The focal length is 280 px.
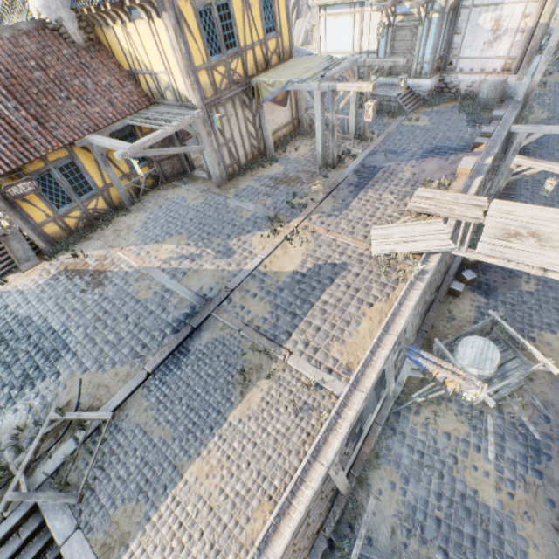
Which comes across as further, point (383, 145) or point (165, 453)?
point (383, 145)

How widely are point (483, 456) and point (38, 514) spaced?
392 inches

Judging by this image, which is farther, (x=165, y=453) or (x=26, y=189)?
(x=26, y=189)

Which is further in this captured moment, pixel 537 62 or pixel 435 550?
pixel 537 62

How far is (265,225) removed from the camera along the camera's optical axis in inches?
379

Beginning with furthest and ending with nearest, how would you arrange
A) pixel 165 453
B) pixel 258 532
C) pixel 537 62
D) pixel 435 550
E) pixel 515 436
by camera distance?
pixel 537 62
pixel 515 436
pixel 435 550
pixel 165 453
pixel 258 532

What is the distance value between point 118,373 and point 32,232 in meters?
6.76

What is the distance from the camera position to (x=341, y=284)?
24.5 ft

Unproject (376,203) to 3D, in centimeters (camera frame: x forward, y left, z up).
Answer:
(952, -329, 257)

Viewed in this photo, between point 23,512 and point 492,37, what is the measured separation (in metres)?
21.7

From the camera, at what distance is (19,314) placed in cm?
855

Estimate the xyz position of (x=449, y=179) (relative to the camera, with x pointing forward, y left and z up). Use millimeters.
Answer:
(9820, -5969, 3514)

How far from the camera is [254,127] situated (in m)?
12.0

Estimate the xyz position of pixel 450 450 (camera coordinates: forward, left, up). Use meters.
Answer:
(7.43, -4.54, -4.54)

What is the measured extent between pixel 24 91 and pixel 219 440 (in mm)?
12193

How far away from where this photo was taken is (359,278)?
7.51m

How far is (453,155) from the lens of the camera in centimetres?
1082

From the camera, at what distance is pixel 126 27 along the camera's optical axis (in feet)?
30.3

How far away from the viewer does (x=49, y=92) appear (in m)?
9.45

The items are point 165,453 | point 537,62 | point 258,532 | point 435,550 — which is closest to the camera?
point 258,532

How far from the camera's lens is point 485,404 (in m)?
7.64

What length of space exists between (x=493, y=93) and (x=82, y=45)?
16.9 meters

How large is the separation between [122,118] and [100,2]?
10.1 feet
